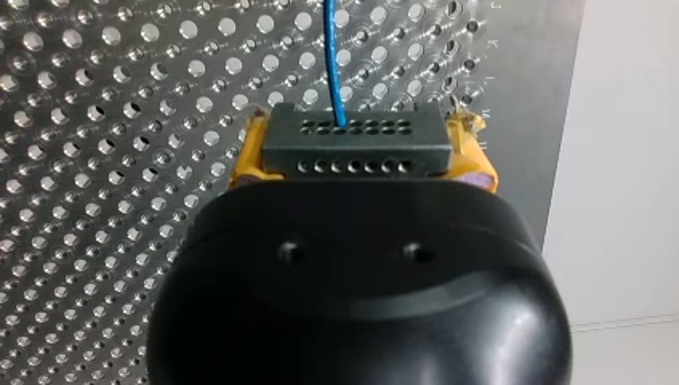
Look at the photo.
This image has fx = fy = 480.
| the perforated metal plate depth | 27.6 centimetres |
